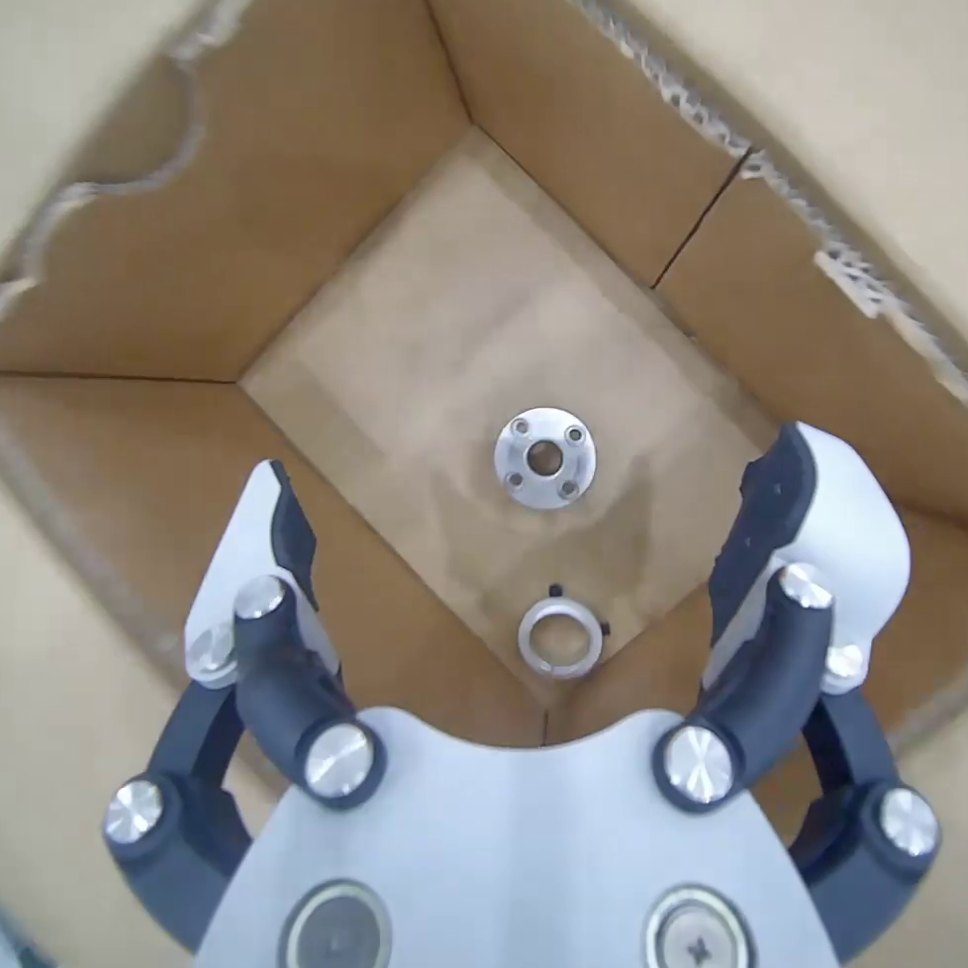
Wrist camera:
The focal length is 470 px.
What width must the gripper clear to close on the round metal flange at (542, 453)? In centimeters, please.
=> 6
